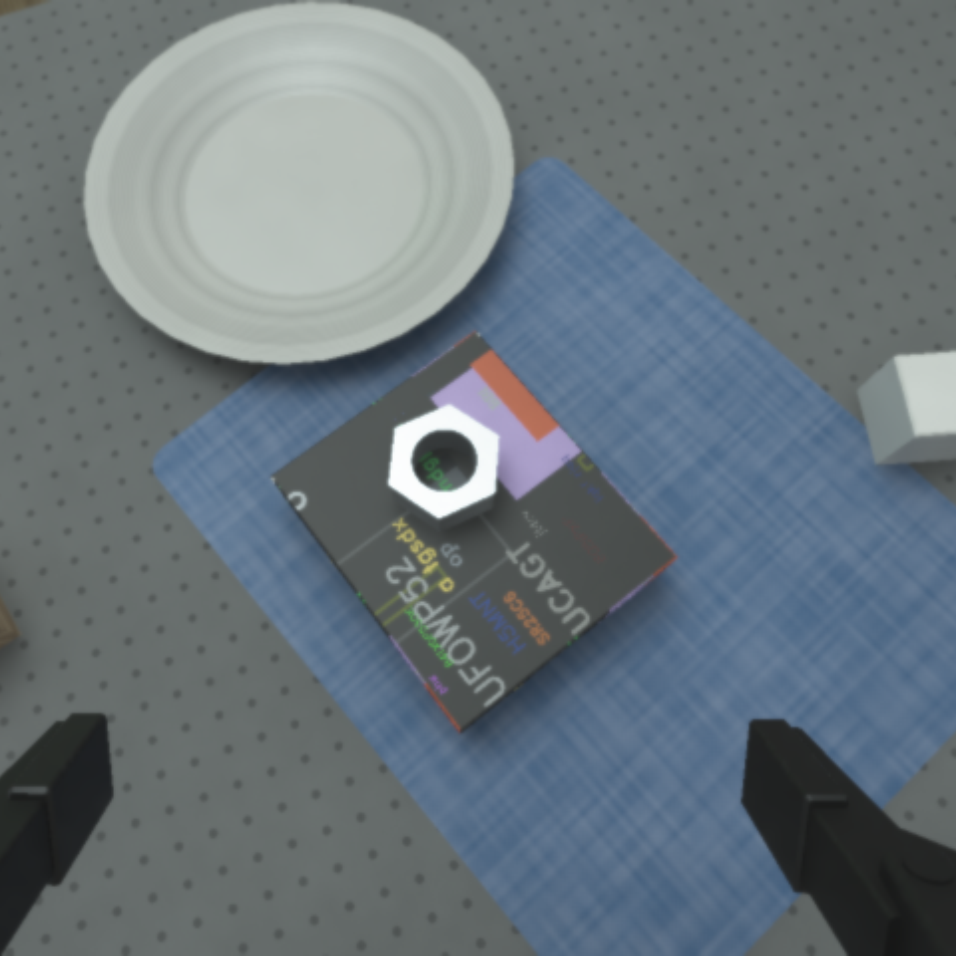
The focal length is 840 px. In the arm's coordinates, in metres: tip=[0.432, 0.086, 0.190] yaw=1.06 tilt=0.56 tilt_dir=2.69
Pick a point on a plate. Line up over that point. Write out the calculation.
Plate: at (299, 182)
Going straight down, the gripper lands at: (446, 760)
Gap right in the picture: about -0.071 m
Gap up in the picture: about 0.265 m
Picture right, in the arm's axes = (cos(yaw), sin(yaw)) = (cos(1.06), sin(1.06)) = (0.489, 0.872)
Picture up, in the arm's axes = (-sin(yaw), cos(yaw)) = (-0.872, 0.489)
Move = gap right * picture right + gap up * picture up = -0.071 * (0.489, 0.872) + 0.265 * (-0.872, 0.489) = (-0.266, 0.068) m
Goal = tip + move = (0.432, 0.086) + (-0.266, 0.068) = (0.166, 0.154) m
Length of the move = sqrt((-0.266)^2 + 0.068^2) = 0.275 m
Lined up before the move (within 0.02 m)? 0.275 >= 0.02, so no
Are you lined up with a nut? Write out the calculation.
Nut: at (435, 437)
Going straight down, the gripper lands at: (446, 760)
Gap right in the picture: about -0.003 m
Gap up in the picture: about 0.116 m
Picture right, in the arm's axes = (cos(yaw), sin(yaw)) = (cos(1.06), sin(1.06)) = (0.489, 0.872)
Picture up, in the arm's axes = (-sin(yaw), cos(yaw)) = (-0.872, 0.489)
Move = gap right * picture right + gap up * picture up = -0.003 * (0.489, 0.872) + 0.116 * (-0.872, 0.489) = (-0.103, 0.054) m
Goal = tip + move = (0.432, 0.086) + (-0.103, 0.054) = (0.329, 0.140) m
Length of the move = sqrt((-0.103)^2 + 0.054^2) = 0.116 m
Lined up (within 0.02 m)? 0.116 >= 0.02, so no
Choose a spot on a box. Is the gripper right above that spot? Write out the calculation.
Box: at (486, 564)
Going straight down, the gripper lands at: (446, 760)
Gap right in the picture: about 0.016 m
Gap up in the picture: about 0.070 m
Picture right, in the arm's axes = (cos(yaw), sin(yaw)) = (cos(1.06), sin(1.06)) = (0.489, 0.872)
Picture up, in the arm's axes = (-sin(yaw), cos(yaw)) = (-0.872, 0.489)
Move = gap right * picture right + gap up * picture up = 0.016 * (0.489, 0.872) + 0.070 * (-0.872, 0.489) = (-0.053, 0.048) m
Goal = tip + move = (0.432, 0.086) + (-0.053, 0.048) = (0.379, 0.134) m
Length of the move = sqrt((-0.053)^2 + 0.048^2) = 0.072 m
Lined up (within 0.02 m)? 0.072 >= 0.02, so no
